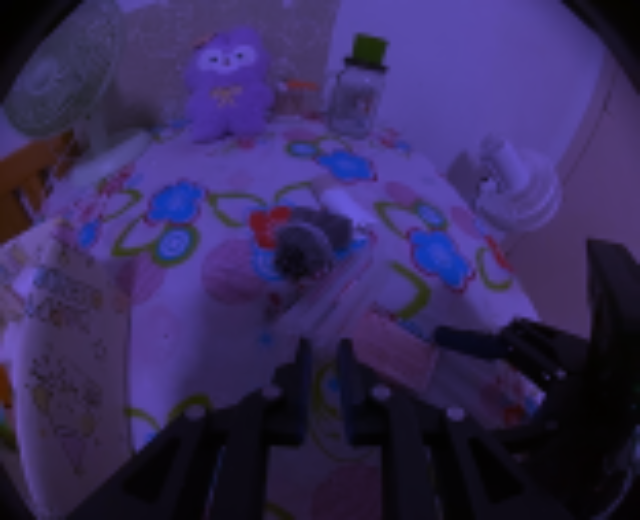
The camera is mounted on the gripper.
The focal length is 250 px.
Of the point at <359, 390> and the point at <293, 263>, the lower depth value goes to the point at <359, 390>.
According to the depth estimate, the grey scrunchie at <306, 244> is 163mm from the camera.
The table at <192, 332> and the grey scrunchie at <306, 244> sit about 100mm from each other.
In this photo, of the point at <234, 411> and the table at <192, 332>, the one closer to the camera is the point at <234, 411>.
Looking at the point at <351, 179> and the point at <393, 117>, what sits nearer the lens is the point at <351, 179>.
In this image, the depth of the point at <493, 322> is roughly 194mm.
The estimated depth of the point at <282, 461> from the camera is 115mm.
